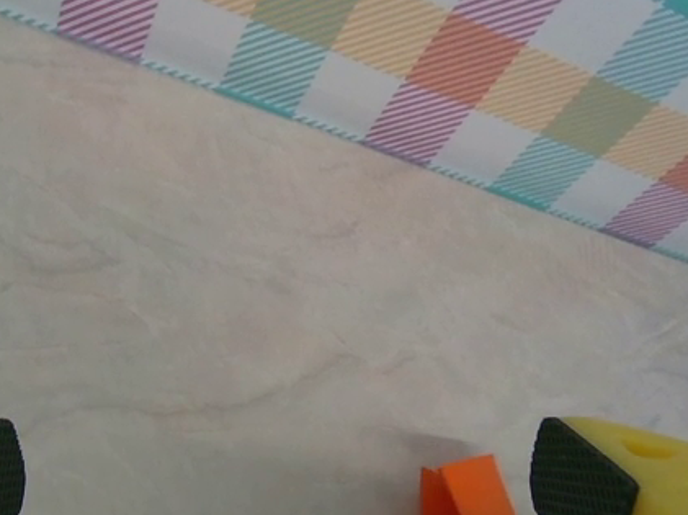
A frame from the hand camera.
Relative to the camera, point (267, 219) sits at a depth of 57.3 cm.
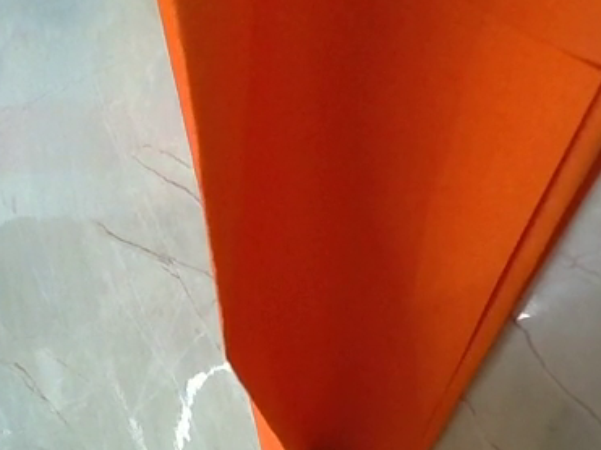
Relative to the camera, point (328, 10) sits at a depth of 7.1 cm.
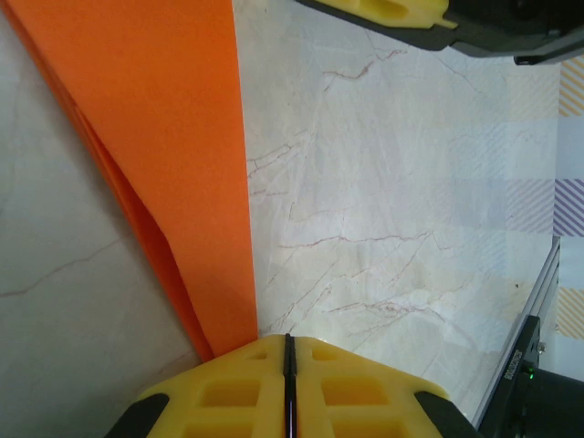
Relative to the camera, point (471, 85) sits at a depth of 19.9 cm.
